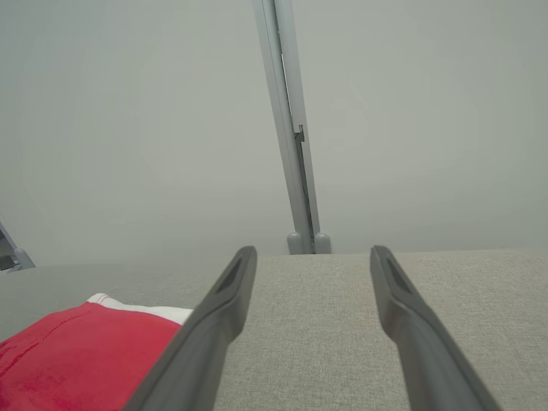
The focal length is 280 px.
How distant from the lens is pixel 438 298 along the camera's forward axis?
25.9 centimetres

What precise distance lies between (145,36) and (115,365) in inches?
25.84

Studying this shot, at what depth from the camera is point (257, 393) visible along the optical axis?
205 mm

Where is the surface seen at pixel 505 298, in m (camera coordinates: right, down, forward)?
(0.227, 0.091, 0.243)

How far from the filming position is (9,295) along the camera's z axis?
1.485 ft

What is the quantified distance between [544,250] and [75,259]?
1.217 m

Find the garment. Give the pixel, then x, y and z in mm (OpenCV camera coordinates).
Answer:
(63, 359), at (-151, 111, 206)

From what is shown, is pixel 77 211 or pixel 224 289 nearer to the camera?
pixel 224 289

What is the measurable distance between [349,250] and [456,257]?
1.246 ft

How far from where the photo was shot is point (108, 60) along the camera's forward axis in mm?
682

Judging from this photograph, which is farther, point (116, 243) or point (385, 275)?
point (116, 243)

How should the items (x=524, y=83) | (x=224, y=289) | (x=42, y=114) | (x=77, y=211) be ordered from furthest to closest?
1. (x=77, y=211)
2. (x=42, y=114)
3. (x=524, y=83)
4. (x=224, y=289)

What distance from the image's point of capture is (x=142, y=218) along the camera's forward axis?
845 mm

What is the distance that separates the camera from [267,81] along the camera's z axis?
60.5cm

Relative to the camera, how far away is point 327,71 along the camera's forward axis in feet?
1.828

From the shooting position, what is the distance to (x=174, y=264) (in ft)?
1.486

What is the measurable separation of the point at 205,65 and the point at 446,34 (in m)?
0.464

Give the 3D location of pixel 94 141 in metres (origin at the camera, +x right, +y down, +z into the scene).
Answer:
(-0.453, -0.160, 0.779)
